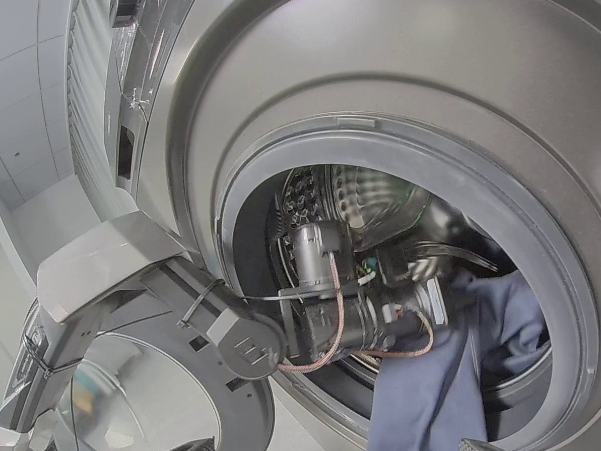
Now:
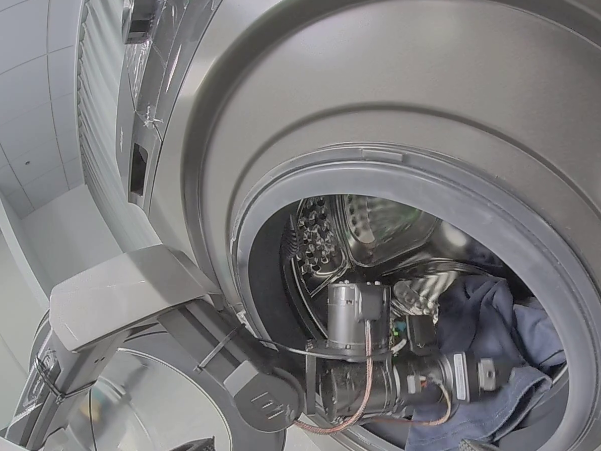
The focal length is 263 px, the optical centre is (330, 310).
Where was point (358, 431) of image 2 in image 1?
[346, 411]
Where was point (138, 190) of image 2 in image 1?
[125, 174]
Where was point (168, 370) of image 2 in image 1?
[160, 358]
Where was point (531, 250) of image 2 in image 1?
[506, 212]
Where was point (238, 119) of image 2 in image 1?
[220, 95]
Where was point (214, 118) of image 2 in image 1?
[197, 96]
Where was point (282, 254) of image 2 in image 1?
[267, 235]
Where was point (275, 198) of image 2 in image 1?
[257, 172]
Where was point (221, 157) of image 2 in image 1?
[205, 135]
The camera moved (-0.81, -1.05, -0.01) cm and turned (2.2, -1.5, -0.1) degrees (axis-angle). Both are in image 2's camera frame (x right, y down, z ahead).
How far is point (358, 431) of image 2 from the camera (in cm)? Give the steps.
In image 1: (346, 411)
Lens distortion: too large to triangulate
Estimated depth: about 33.1 cm
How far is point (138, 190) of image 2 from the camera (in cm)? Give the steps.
In image 1: (125, 174)
Lens distortion: too large to triangulate
Estimated depth: about 28.0 cm
